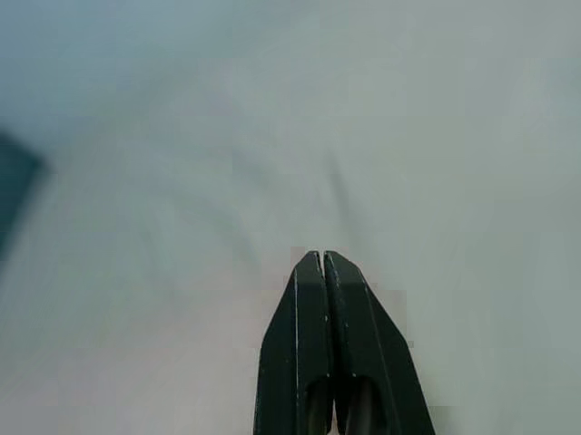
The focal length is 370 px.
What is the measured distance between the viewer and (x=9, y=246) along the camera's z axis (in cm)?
86.4

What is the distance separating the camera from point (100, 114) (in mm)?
908

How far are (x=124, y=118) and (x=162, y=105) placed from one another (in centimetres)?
11.7

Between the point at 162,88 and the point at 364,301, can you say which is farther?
the point at 162,88

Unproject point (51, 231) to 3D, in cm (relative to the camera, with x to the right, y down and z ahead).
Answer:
(-55.4, 4.3, 84.8)

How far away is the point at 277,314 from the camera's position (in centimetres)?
7.9

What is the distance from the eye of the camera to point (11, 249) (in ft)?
2.829

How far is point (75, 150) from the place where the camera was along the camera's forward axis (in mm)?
937

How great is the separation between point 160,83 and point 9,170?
16.76 inches

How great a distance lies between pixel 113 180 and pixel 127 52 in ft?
0.972

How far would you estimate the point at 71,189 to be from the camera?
89.2 centimetres

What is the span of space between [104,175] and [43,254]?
0.722 ft

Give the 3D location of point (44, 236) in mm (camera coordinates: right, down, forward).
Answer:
(-569, 56, 849)

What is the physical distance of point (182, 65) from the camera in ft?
2.821

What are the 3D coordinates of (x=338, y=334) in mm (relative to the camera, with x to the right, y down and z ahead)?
(10, 25, 74)

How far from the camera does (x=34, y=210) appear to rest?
2.990ft

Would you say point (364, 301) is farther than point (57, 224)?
No

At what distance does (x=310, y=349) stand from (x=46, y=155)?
1.115m

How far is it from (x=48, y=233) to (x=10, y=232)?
0.370 ft

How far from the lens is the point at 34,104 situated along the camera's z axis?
0.873 m
